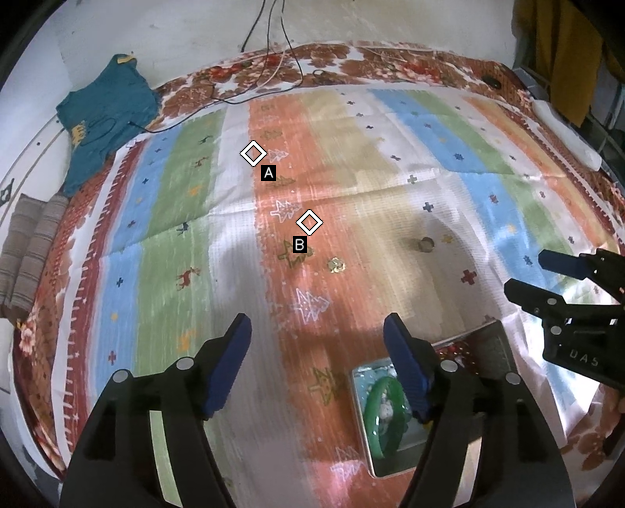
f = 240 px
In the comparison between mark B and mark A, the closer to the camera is mark B.
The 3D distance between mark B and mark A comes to 18.9 centimetres.
